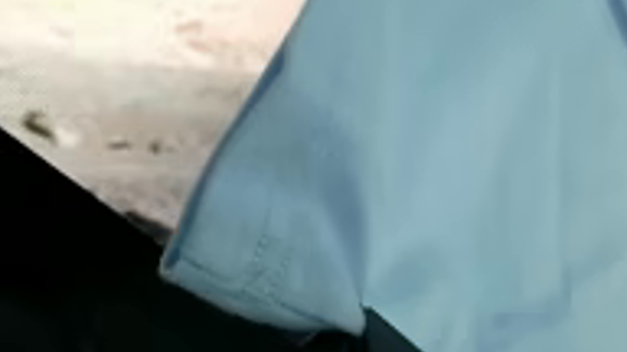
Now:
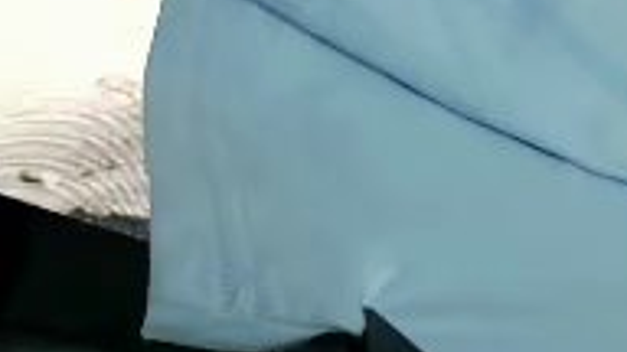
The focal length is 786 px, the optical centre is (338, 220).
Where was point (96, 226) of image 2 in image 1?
[101, 208]
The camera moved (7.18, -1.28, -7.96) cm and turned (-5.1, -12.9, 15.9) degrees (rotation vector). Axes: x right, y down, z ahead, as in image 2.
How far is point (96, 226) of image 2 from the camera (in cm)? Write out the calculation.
Match in image 1: (101, 208)
Lens distortion: small
With the camera's turn undone = (101, 208) rotated by (5.1, 12.9, -15.9) degrees = (278, 179)
Shift in x = 278 − 96 = 182 px
Pixels from centre = 278 − 338 = -60 px
Depth = (focal length × move right − pixels from centre × move ahead) / shift = (786 × 7.18 − (-60) × (-7.96)) / 182 = (5643.48 − 477.6) / 182 = 5165.88 / 182 = 28.4 cm
